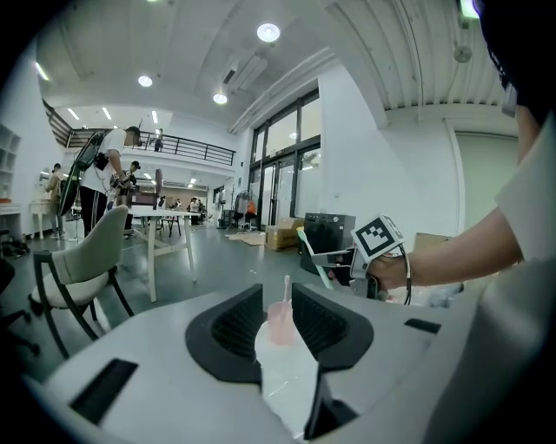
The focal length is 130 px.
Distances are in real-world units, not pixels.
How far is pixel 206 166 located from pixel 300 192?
4.343 m

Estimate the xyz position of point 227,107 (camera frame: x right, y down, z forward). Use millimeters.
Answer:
(-2179, -4922, 4531)

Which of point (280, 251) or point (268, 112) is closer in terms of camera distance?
point (280, 251)

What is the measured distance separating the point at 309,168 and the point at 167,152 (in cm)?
569.9

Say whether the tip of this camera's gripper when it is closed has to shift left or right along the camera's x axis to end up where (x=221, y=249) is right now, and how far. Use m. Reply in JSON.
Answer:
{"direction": "left", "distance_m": 1.151}

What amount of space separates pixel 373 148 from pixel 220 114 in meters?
6.362

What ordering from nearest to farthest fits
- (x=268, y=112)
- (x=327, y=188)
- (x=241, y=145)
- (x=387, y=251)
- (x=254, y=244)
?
1. (x=387, y=251)
2. (x=327, y=188)
3. (x=254, y=244)
4. (x=268, y=112)
5. (x=241, y=145)

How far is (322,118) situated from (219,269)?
373.1 cm

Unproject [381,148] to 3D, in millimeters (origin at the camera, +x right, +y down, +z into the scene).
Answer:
(1802, -1230, 1749)

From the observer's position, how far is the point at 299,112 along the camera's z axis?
3.474 meters

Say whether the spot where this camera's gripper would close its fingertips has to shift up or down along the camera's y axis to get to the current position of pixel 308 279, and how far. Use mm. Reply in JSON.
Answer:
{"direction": "down", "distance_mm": 746}

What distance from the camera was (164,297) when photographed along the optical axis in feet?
2.920

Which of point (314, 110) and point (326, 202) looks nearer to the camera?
point (326, 202)

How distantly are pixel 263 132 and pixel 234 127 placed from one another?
5.723 feet

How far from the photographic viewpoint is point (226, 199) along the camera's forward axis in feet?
17.959

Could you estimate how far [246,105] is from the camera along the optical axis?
4532mm

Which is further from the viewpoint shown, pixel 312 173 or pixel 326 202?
pixel 312 173

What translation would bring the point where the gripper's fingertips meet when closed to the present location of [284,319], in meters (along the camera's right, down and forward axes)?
(0.011, 0.202, 0.179)

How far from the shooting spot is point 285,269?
1919mm

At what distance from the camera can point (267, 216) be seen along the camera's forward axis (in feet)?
14.865

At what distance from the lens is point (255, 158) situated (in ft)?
17.742

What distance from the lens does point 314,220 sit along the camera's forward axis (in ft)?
6.063

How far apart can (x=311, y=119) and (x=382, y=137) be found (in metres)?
2.279

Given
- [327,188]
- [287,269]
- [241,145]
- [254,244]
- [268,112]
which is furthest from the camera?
[241,145]

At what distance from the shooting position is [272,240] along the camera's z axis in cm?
285.2

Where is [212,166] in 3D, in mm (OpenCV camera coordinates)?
(-2868, -2365, 5287)

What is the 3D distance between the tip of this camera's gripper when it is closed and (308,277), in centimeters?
182.7
